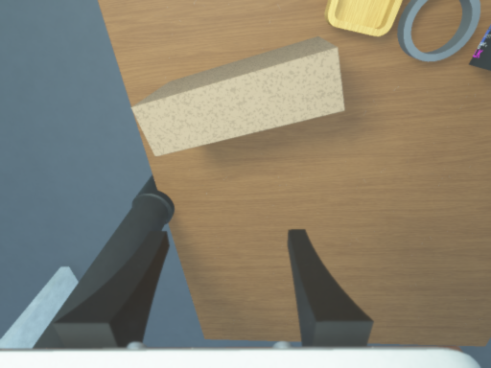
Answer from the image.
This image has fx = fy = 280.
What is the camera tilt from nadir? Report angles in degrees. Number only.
32
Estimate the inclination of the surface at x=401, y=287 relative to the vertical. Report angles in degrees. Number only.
90
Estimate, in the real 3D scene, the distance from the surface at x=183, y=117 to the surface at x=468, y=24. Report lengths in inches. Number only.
16.1
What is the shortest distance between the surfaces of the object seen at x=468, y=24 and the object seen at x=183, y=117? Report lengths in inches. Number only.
4.4
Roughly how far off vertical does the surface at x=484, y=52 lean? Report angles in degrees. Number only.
0
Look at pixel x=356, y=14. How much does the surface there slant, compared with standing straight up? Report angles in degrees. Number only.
90
